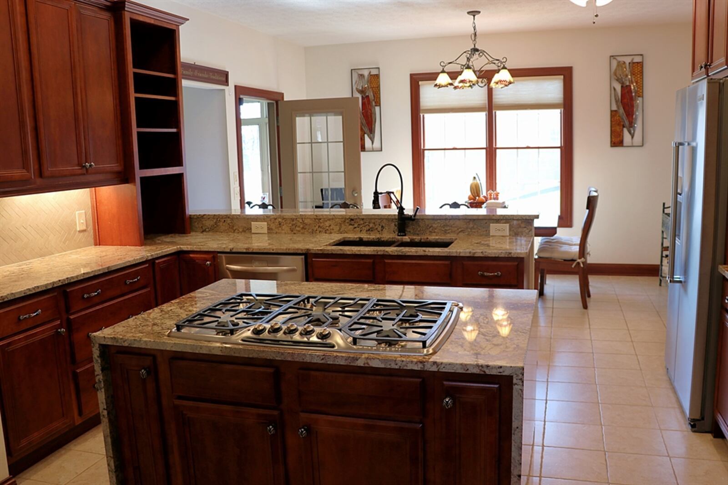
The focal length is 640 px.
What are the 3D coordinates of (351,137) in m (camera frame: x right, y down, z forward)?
(-0.13, -1.11, 6.77)

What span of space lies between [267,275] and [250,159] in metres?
3.94

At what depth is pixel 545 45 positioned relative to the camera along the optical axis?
23.2 feet

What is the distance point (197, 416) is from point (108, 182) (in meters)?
2.32

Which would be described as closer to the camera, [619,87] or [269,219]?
[269,219]

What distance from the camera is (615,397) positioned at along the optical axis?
3711mm

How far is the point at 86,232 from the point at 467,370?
3292 mm

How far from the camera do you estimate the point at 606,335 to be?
193 inches

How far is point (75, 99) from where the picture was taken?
12.0 feet

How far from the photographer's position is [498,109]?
7.26 meters

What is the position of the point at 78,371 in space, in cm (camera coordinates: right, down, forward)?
(-149, 68, 336)

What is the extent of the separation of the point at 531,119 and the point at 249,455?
604cm

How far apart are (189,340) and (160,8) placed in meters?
3.85

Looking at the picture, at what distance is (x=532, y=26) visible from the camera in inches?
267

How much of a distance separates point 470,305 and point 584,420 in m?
1.45

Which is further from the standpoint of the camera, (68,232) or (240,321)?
(68,232)

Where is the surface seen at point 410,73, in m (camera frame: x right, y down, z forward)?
(0.54, -1.98, 7.48)

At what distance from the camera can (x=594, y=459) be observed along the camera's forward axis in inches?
118

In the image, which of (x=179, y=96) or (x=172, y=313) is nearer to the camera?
(x=172, y=313)

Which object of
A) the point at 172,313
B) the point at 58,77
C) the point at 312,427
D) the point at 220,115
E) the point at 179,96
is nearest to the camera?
the point at 312,427

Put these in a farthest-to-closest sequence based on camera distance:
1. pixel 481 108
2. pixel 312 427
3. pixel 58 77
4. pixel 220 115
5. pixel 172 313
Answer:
pixel 481 108, pixel 220 115, pixel 58 77, pixel 172 313, pixel 312 427

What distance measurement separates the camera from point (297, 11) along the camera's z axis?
5.73m

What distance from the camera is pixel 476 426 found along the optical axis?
6.11ft
